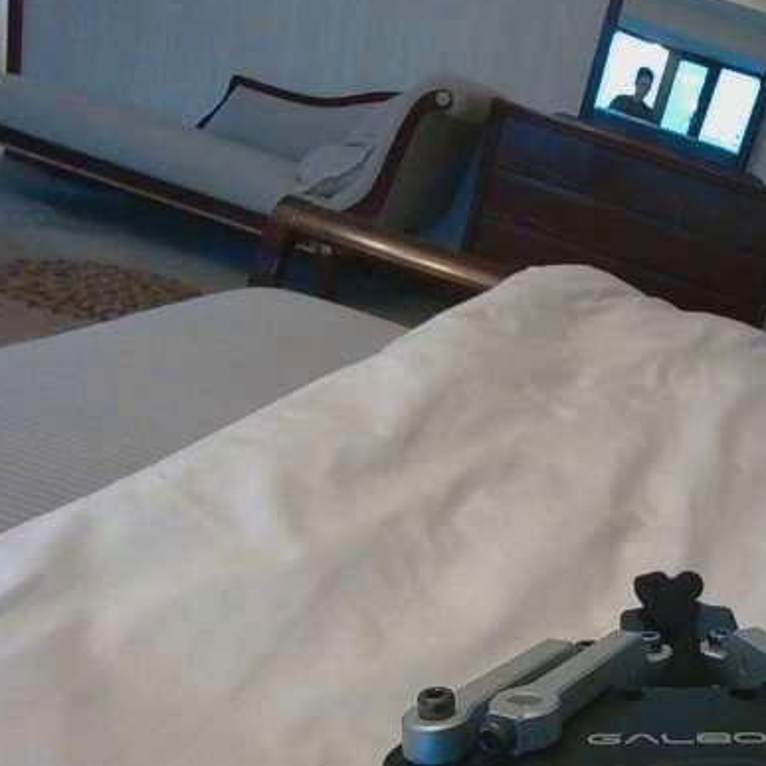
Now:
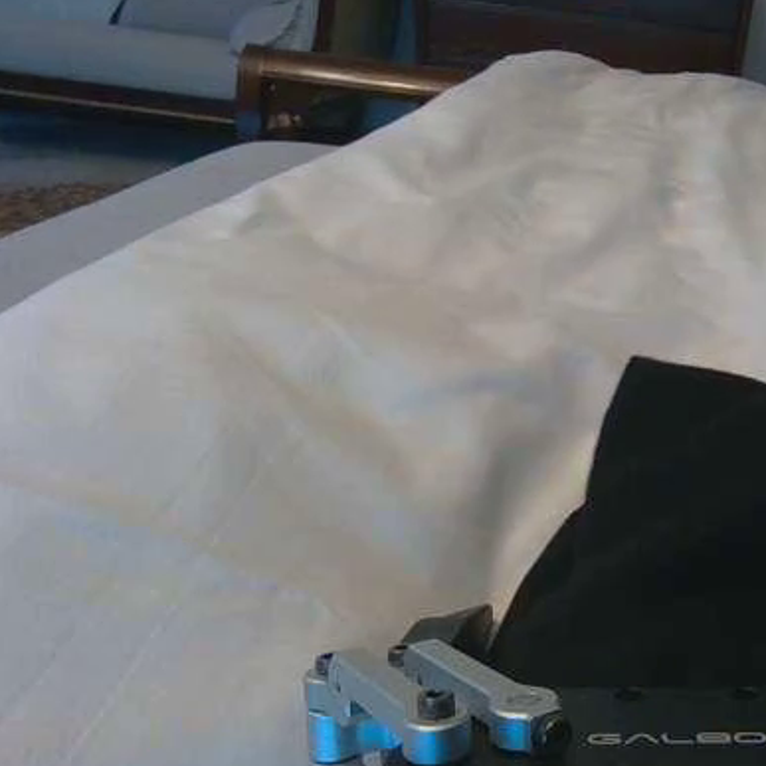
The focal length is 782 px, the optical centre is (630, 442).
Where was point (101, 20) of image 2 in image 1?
[188, 124]
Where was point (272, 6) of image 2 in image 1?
[345, 147]
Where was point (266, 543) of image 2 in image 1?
out of view
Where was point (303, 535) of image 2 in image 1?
out of view
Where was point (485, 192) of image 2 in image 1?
[390, 519]
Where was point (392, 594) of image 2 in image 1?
out of view
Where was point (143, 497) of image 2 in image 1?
out of view
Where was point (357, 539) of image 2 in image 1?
out of view
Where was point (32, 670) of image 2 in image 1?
out of view
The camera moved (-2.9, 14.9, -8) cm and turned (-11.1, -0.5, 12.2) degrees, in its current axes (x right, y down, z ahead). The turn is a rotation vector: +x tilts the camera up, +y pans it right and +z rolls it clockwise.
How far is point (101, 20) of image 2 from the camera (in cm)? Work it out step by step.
Same point in image 1: (188, 124)
Lens distortion: small
With the camera's turn undone = (188, 124) rotated by (11.1, 0.5, -12.2) degrees = (78, 48)
Disparity in y = 48 − 20 = 28 px
Pixels from centre = 48 − 442 = -394 px
Depth = (focal length × move down − pixels from centre × move ahead) ÷ disparity = (782 × 14.9 − (-394) × (-8)) ÷ 28 = (11651.8 − 3152) ÷ 28 = 8499.8 ÷ 28 = 303.6 cm
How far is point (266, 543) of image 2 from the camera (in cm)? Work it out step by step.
Same point in image 1: out of view, so can't triangulate
Estimated depth ≈ 18.8 cm
